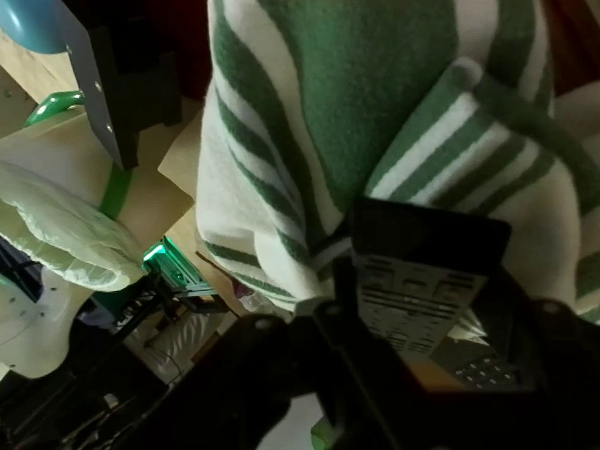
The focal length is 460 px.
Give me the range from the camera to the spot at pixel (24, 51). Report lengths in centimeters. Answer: 76.7cm
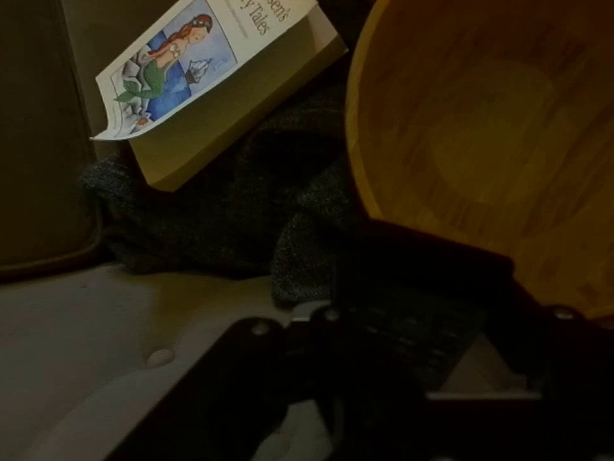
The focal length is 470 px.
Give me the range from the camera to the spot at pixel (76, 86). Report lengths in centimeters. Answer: 46.5cm
